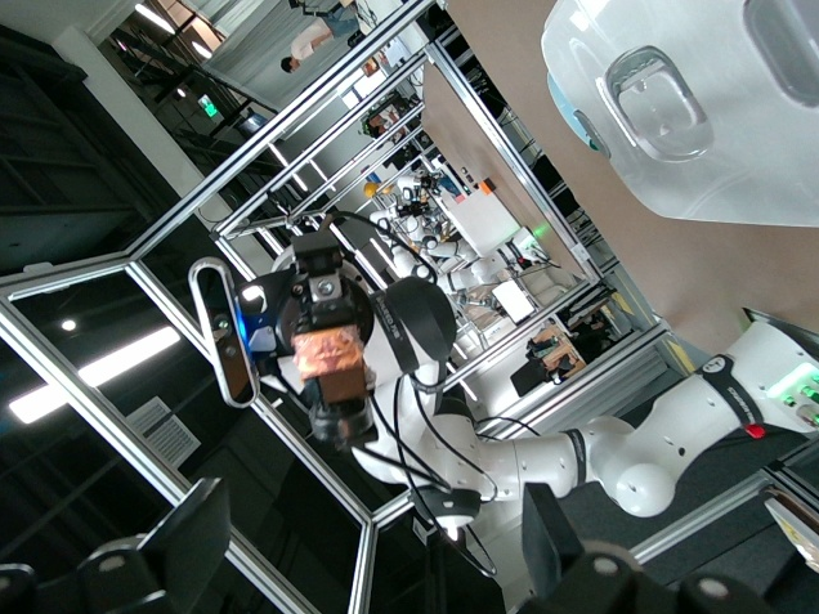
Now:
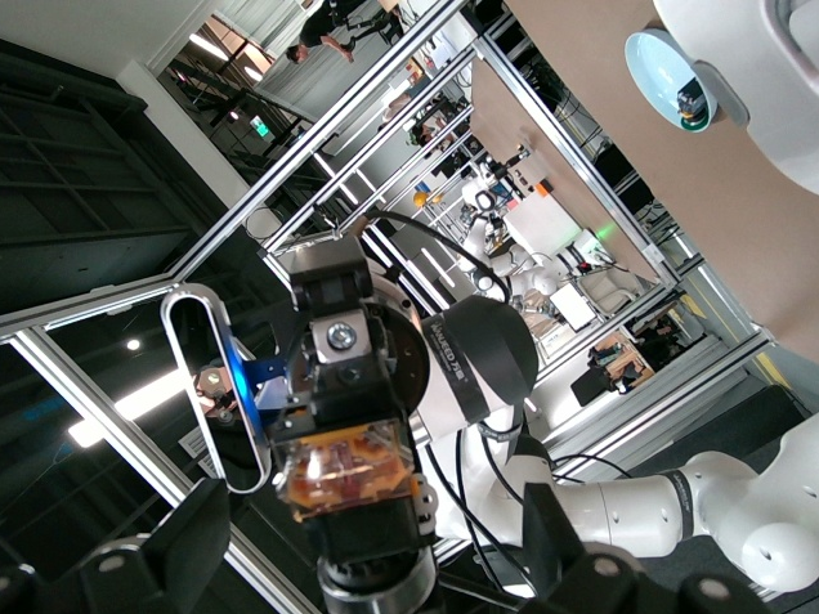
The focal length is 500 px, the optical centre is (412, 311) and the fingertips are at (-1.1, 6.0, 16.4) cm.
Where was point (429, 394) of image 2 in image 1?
[373, 348]
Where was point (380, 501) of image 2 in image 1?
[346, 370]
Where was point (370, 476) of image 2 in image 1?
[342, 357]
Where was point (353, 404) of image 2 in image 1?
[332, 318]
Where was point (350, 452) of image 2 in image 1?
[331, 343]
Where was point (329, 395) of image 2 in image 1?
[319, 314]
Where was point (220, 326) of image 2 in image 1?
[229, 287]
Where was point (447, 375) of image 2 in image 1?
[387, 335]
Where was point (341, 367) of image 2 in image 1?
[325, 303]
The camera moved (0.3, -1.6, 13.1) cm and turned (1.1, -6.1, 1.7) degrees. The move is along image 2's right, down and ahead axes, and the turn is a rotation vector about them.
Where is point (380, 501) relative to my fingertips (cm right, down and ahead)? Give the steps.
Same point in image 1: (346, 370)
Lens distortion: small
With the camera's turn undone = (346, 370) rotated by (-1.1, 6.1, -1.7) degrees = (401, 380)
Parallax in y = 380 − 501 = -121 px
Pixels from centre = 380 − 311 = 69 px
Depth = (focal length × move down − pixels from centre × move ahead) ÷ parallax = (500 × (-1.6) − 69 × 13.1) ÷ (-121) = (-800 − 903.9) ÷ (-121) = -1703.9 ÷ (-121) = 14.1 cm
Right of the camera = (x − centre x) × depth ÷ focal length = (380 − 412) × 14.1 ÷ 500 = -0.9 cm
Down from the camera = (y − centre y) × depth ÷ focal length = (501 − 311) × 14.1 ÷ 500 = 5.4 cm
Offset = (right, down, depth) − fingertips = (-0.9, 5.4, 14.1) − (-1.1, 6.0, 16.4) = (0.2, -0.6, -2.3) cm
Is that point where the fingertips would close? yes
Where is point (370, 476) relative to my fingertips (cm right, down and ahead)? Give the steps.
Same point in image 1: (342, 357)
Lens distortion: small
With the camera's turn undone = (342, 357) rotated by (-1.1, 6.1, -1.7) degrees = (397, 368)
Parallax in y = 368 − 476 = -108 px
Pixels from centre = 368 − 311 = 57 px
Depth = (focal length × move down − pixels from centre × move ahead) ÷ parallax = (500 × (-1.6) − 57 × 13.1) ÷ (-108) = (-800 − 746.7) ÷ (-108) = -1546.7 ÷ (-108) = 14.3 cm
Right of the camera = (x − centre x) × depth ÷ focal length = (370 − 412) × 14.3 ÷ 500 = -1.2 cm
Down from the camera = (y − centre y) × depth ÷ focal length = (476 − 311) × 14.3 ÷ 500 = 4.7 cm
Offset = (right, down, depth) − fingertips = (-1.2, 4.7, 14.3) − (-1.1, 6.0, 16.4) = (-0.1, -1.3, -2.1) cm
Is that point where the fingertips would close? maybe
